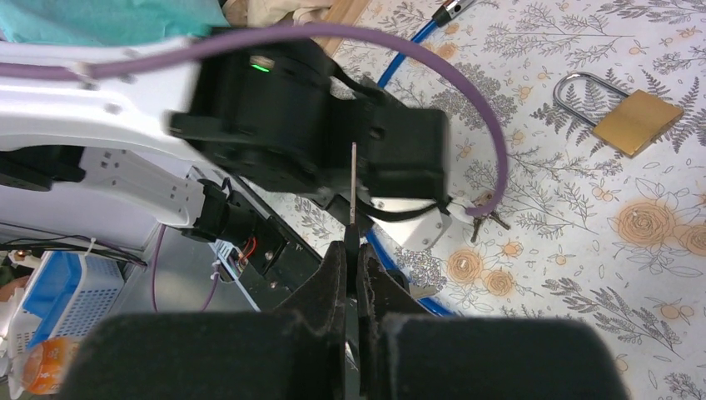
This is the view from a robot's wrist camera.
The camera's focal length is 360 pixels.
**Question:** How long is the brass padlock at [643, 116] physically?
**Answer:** Roughly 117 millimetres.

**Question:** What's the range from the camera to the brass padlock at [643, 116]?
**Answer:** I'd say 339 millimetres.

